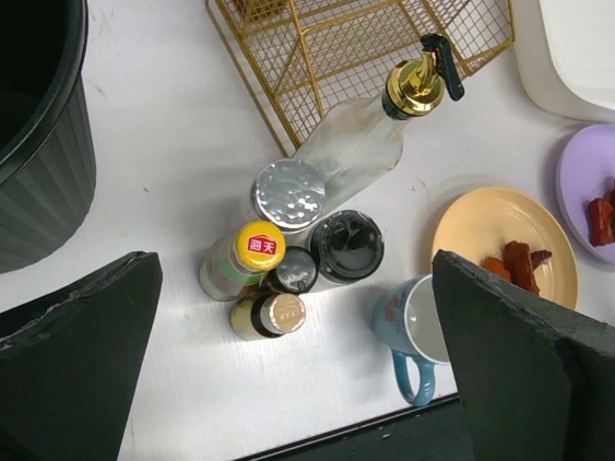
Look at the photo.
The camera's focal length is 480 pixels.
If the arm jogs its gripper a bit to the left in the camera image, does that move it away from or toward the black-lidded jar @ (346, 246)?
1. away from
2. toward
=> 1
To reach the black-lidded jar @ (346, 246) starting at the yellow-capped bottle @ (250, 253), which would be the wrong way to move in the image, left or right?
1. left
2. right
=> 1
